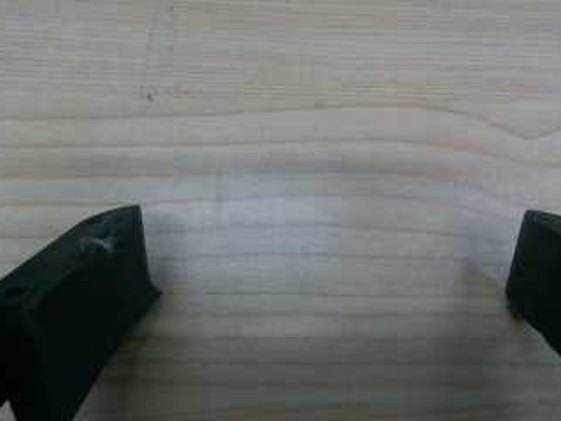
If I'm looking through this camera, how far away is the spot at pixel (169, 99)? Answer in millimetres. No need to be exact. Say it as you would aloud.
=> one hundred twenty-eight millimetres
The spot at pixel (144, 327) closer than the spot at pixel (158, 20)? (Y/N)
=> Y
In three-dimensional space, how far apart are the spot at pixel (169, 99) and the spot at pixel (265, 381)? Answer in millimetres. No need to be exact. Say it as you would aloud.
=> ninety-three millimetres
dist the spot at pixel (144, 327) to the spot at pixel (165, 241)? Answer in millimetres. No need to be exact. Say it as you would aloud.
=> twenty-three millimetres
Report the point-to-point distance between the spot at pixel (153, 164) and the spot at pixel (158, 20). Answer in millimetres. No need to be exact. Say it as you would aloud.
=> sixty-four millimetres
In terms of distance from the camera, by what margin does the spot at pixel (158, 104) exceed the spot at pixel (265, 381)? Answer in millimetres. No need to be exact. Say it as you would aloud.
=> thirty-seven millimetres
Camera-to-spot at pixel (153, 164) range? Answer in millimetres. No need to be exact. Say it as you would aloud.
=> one hundred seventeen millimetres
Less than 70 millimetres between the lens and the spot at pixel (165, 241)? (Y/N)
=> N
